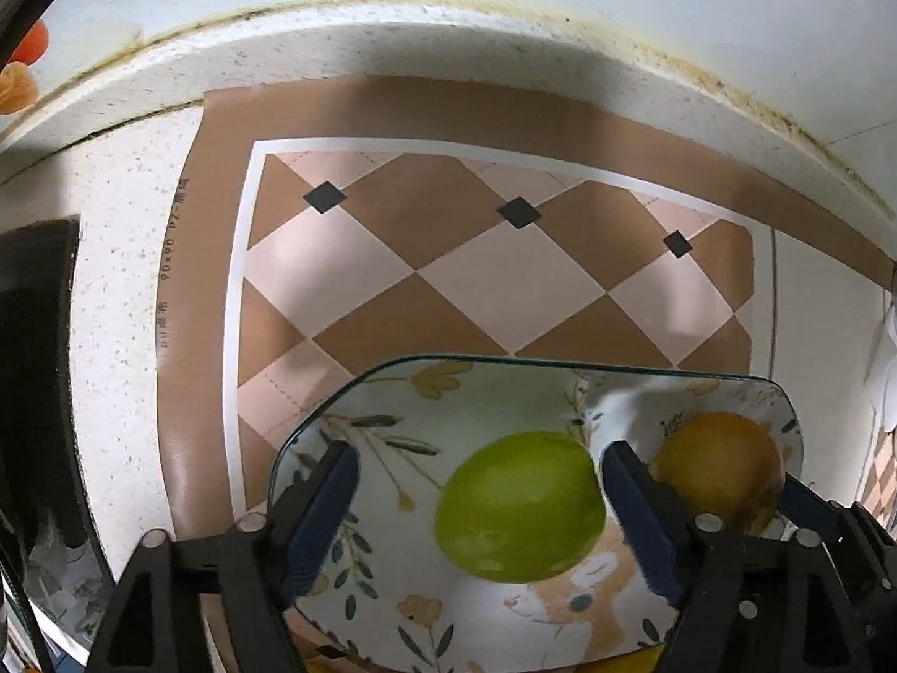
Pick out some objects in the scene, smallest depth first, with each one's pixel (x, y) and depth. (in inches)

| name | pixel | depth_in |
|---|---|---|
| green fruit | [526, 507] | 4.0 |
| yellow fruit | [725, 465] | 4.4 |

